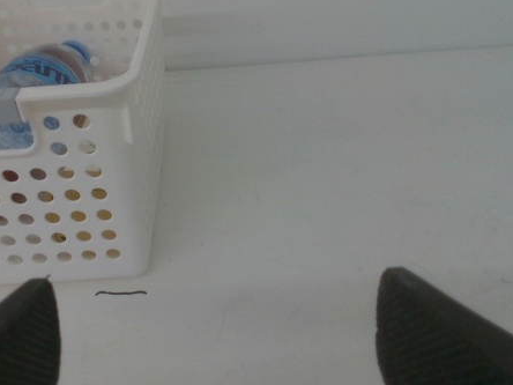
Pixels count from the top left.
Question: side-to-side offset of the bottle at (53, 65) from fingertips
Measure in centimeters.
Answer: 10.7 cm left or so.

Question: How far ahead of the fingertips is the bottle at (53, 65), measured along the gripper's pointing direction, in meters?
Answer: The bottle at (53, 65): 0.272 m.

